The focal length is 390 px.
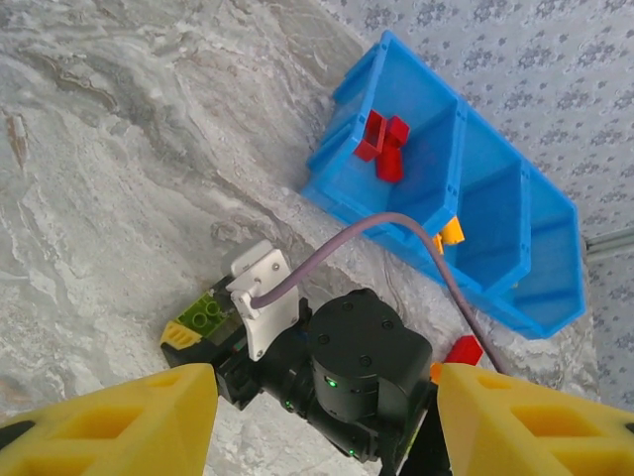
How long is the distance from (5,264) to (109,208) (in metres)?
0.090

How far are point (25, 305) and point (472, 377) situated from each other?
34.6cm

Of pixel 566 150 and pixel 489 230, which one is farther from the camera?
pixel 566 150

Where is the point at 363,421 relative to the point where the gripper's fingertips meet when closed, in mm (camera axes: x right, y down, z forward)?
(24, 78, 146)

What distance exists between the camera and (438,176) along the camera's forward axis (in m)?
0.496

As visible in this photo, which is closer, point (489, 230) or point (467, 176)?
point (489, 230)

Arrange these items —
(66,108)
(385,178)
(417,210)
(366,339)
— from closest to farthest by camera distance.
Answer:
(366,339) < (66,108) < (417,210) < (385,178)

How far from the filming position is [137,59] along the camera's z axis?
41.7 cm

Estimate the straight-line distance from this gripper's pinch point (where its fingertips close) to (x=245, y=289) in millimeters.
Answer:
181

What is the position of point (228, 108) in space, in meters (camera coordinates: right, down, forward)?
(-0.112, -0.156, 0.464)

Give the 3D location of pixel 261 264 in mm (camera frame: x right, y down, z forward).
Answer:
(-43, 18, 274)

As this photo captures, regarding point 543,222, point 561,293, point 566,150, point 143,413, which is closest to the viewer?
point 143,413

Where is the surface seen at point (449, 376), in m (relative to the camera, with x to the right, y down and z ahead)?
(0.028, 0.030, 0.085)

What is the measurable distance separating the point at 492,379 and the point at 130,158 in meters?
0.392

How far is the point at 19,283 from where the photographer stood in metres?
0.304

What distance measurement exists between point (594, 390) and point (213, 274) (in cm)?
77.3

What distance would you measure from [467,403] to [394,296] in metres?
0.456

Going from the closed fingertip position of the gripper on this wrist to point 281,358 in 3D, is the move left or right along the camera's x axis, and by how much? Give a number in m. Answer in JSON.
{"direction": "left", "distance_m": 0.031}

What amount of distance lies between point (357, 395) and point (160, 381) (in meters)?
0.157

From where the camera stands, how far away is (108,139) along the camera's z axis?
1.231 feet

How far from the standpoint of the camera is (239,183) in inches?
17.38

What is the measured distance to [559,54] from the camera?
0.618m

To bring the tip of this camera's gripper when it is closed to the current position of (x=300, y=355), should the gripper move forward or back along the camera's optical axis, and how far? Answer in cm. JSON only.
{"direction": "forward", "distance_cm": 19.9}

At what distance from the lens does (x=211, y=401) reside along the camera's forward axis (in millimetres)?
92

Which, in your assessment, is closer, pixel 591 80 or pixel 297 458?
pixel 297 458

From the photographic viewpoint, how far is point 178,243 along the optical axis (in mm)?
384

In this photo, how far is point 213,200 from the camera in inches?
16.46
